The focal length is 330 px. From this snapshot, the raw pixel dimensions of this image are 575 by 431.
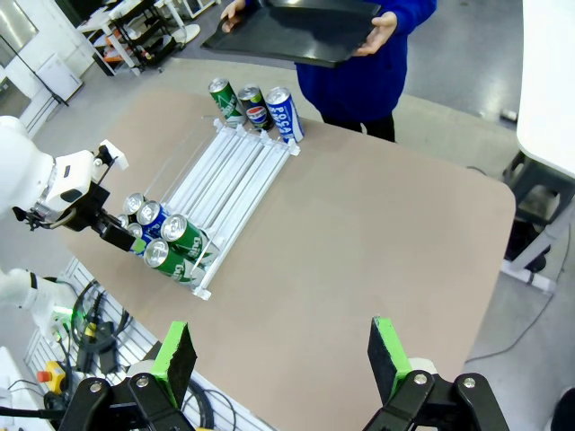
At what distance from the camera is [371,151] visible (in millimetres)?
646

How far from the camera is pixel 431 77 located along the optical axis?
5.705 ft

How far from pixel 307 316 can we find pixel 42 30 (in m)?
4.128

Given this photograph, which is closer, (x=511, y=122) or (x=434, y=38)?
(x=511, y=122)

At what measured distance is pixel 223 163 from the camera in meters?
0.769

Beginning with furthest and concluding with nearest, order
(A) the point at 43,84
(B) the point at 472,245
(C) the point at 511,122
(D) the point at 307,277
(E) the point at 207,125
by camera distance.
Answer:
1. (A) the point at 43,84
2. (C) the point at 511,122
3. (E) the point at 207,125
4. (D) the point at 307,277
5. (B) the point at 472,245

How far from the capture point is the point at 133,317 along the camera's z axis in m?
0.728

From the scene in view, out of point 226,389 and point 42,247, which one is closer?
point 226,389

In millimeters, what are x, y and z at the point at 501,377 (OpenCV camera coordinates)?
(897, 622, 1026)

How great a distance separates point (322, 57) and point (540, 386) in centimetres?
144.6

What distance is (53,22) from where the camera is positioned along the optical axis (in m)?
2.547

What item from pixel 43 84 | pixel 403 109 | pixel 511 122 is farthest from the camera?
pixel 43 84

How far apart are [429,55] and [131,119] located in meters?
1.863

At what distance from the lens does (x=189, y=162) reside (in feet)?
2.700

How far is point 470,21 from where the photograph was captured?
1791 millimetres

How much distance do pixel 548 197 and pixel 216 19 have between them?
3132 mm

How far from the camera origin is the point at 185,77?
7.815 feet

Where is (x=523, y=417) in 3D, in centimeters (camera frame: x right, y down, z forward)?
(99.0, 79.1, 90.5)

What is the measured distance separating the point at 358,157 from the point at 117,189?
676 millimetres

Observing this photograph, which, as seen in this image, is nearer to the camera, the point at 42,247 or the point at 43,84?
the point at 42,247

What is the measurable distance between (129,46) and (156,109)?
6.483 feet

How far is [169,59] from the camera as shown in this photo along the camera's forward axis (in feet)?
8.805

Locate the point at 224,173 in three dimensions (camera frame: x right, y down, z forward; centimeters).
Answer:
(-13.8, -12.3, 75.9)
